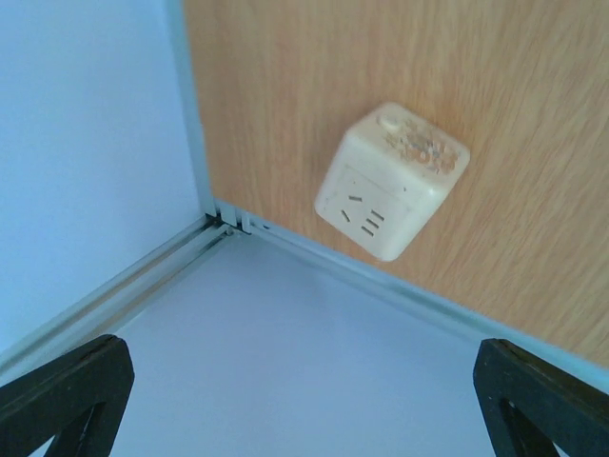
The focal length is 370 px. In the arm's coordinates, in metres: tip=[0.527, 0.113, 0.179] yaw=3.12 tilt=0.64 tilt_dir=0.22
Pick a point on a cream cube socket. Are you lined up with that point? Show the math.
Cream cube socket: at (392, 179)
Where the gripper would land if lowered straight down: (449, 188)
Offset right in the picture ≈ -0.023 m
Offset up in the picture ≈ 0.003 m
Picture right, in the arm's axes = (cos(yaw), sin(yaw)) = (cos(3.12), sin(3.12)) = (-1.000, 0.022)
Picture up, in the arm's axes = (-sin(yaw), cos(yaw)) = (-0.022, -1.000)
Move = offset right × picture right + offset up × picture up = -0.023 × (-1.000, 0.022) + 0.003 × (-0.022, -1.000) = (0.023, -0.004) m
New position = tip + move = (0.527, 0.113) + (0.023, -0.004) = (0.550, 0.109) m
Length of the move = √(0.023² + (-0.004)²) = 0.023 m
Lined up (within 0.02 m)? 0.023 ≥ 0.02, so no
